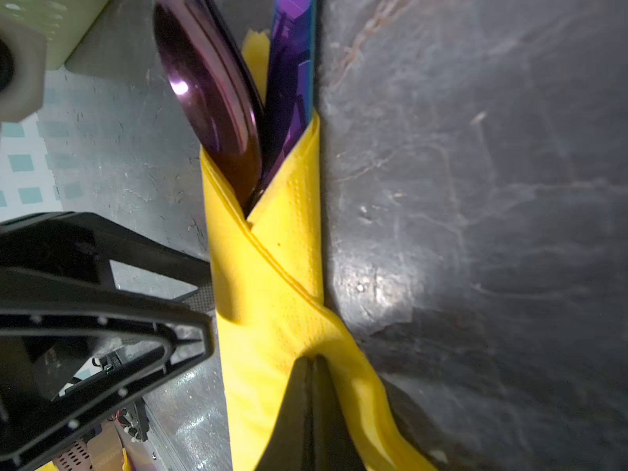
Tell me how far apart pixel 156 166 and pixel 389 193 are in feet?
0.489

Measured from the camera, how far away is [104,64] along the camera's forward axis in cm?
17.7

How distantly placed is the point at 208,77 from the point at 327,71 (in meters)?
0.032

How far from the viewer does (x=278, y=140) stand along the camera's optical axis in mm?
77

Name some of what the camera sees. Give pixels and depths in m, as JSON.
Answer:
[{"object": "napkin", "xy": [268, 285], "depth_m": 0.087}]

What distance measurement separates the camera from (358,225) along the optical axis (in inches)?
2.93

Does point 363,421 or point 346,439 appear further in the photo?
point 363,421

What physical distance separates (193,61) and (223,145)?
21 millimetres

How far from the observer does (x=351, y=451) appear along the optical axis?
0.060 m

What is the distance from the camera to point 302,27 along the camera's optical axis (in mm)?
66

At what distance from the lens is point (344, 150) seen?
0.235 feet

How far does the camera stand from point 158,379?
9.3cm

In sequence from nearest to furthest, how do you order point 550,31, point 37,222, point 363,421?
point 550,31, point 363,421, point 37,222

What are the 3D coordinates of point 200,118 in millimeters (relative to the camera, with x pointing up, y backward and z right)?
(33, -77, -34)

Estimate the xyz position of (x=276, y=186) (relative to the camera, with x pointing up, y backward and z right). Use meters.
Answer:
(0.013, -0.075, -0.011)

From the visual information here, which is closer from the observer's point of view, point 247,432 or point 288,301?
point 288,301

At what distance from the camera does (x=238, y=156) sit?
0.262 ft

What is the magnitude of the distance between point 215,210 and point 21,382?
3.19 inches
